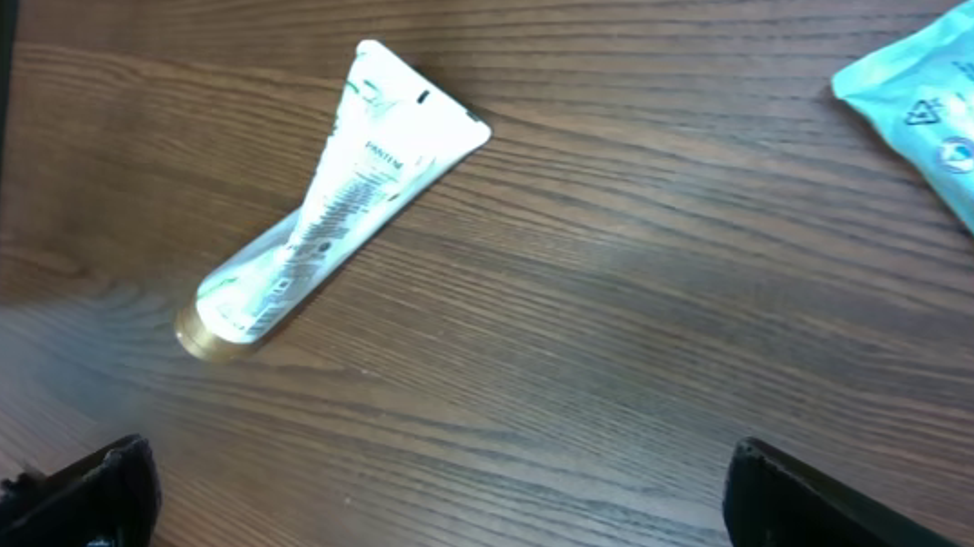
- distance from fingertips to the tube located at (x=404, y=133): 21.2 cm
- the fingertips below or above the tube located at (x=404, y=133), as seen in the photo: below
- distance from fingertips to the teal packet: 22.1 cm
